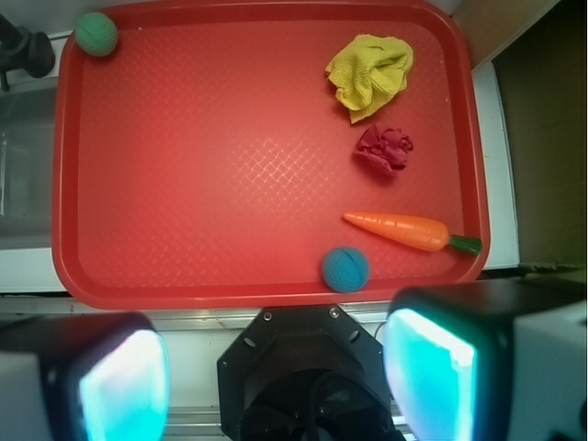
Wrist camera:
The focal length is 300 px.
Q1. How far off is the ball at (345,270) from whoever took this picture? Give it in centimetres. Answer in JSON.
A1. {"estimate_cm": 24.7}

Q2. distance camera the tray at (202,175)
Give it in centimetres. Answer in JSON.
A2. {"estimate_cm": 28.3}

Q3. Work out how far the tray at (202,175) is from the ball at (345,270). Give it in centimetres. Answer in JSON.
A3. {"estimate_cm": 15.5}

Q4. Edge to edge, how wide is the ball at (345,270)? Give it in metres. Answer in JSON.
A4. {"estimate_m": 0.040}

